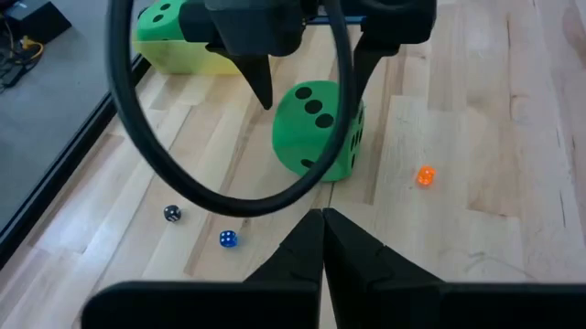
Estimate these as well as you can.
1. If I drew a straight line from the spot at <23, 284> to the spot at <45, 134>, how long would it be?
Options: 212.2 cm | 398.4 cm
212.2 cm
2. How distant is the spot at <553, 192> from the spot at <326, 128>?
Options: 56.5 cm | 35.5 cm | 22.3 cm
22.3 cm
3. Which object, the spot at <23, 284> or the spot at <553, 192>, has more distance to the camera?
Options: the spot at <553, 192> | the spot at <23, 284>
the spot at <23, 284>
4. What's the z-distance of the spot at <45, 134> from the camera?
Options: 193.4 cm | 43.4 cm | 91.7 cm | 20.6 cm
193.4 cm
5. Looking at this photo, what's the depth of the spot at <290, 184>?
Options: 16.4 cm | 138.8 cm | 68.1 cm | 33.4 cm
33.4 cm
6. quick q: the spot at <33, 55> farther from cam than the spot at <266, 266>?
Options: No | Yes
Yes
